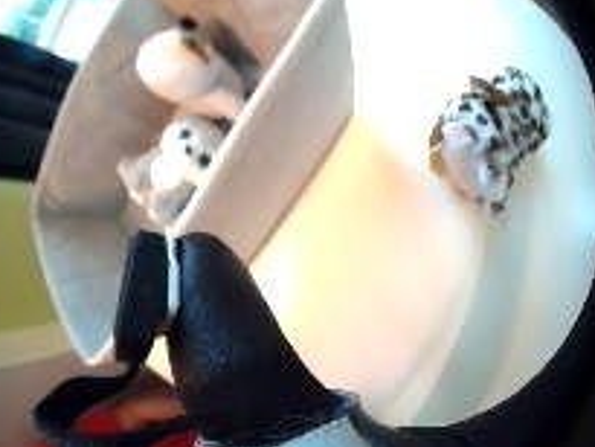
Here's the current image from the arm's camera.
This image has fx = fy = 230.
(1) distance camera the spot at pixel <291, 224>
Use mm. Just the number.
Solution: 252
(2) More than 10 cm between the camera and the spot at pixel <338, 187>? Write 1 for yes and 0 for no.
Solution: 1
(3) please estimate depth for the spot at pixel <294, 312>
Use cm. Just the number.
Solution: 25.6
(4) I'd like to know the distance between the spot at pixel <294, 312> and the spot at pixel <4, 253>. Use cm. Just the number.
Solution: 52.8
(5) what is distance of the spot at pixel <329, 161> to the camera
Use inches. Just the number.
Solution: 9.5
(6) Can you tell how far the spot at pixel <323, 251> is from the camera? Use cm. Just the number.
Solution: 24.8
